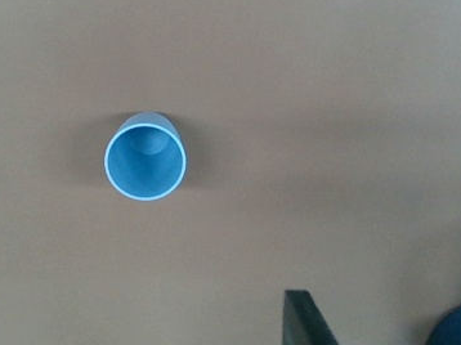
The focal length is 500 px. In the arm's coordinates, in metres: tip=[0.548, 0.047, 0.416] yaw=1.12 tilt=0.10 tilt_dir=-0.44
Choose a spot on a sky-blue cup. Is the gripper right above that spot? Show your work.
Sky-blue cup: pixel (143, 153)
Spot straight below the gripper: (160, 96)
Error right in the picture ≈ -0.022 m
Error up in the picture ≈ -0.067 m
Picture right, in the arm's axes = (cos(yaw), sin(yaw)) = (cos(1.12), sin(1.12)) = (0.436, 0.900)
Picture up, in the arm's axes = (-sin(yaw), cos(yaw)) = (-0.900, 0.436)
Move = error right × picture right + error up × picture up = -0.022 × (0.436, 0.900) + (-0.067) × (-0.900, 0.436) = (0.051, -0.049) m
Goal = tip + move = (0.548, 0.047) + (0.051, -0.049) = (0.599, -0.002) m
Distance to move = √(0.051² + (-0.049)²) = 0.071 m
Lined up (within 0.02 m)? 0.071 ≥ 0.02, so no
